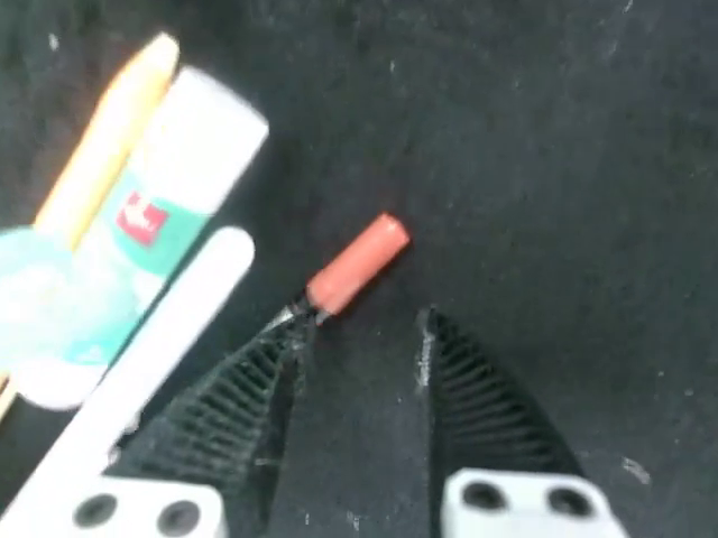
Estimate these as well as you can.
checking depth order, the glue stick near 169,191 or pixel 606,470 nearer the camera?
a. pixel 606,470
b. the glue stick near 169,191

b

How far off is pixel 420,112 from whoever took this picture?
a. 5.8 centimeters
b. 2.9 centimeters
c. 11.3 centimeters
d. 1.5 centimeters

c

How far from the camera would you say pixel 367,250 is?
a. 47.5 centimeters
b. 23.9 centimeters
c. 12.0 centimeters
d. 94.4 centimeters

c

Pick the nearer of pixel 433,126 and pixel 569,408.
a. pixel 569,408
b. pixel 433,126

b

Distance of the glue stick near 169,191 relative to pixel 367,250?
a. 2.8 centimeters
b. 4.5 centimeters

b

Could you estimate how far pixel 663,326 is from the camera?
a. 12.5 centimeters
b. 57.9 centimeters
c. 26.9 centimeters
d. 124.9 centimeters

a

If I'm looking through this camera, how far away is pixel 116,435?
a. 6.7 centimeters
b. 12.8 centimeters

b

